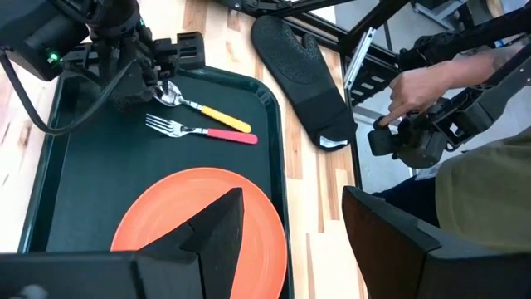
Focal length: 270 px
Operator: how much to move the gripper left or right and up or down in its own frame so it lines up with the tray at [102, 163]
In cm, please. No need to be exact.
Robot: 25 cm to the left and 9 cm down.
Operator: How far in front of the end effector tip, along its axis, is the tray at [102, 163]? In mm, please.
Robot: Approx. 259 mm.
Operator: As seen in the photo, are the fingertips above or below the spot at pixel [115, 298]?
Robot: Above.
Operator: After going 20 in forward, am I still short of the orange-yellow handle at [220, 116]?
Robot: No.
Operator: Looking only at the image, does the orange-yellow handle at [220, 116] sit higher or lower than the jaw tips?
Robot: Higher.
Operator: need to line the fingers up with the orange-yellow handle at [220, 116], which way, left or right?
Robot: Left.
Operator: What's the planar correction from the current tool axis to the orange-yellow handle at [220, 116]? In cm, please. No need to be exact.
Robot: 10 cm to the left and 5 cm down.
